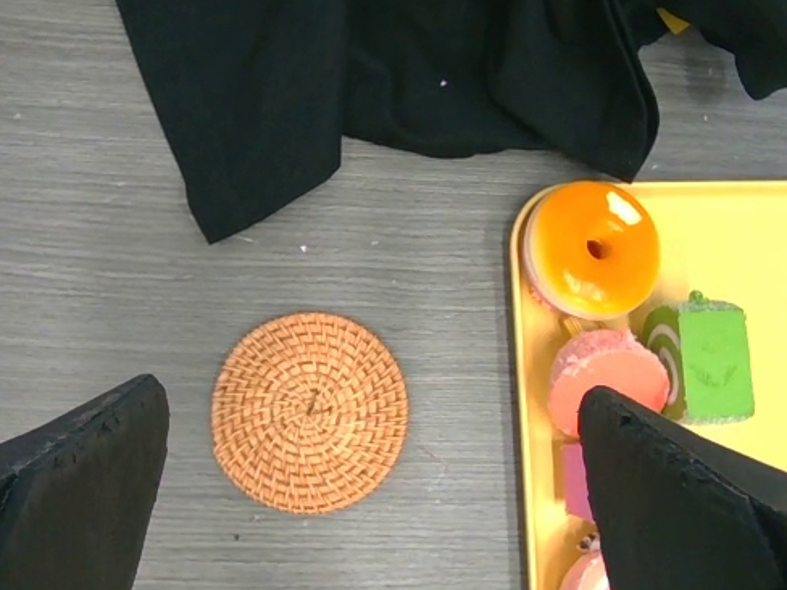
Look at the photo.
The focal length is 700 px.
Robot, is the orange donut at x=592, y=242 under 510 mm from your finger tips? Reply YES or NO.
YES
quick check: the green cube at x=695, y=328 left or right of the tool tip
right
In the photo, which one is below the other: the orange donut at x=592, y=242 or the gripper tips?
the gripper tips
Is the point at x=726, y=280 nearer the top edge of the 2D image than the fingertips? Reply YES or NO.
YES
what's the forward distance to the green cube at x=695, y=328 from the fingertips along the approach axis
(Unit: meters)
0.117
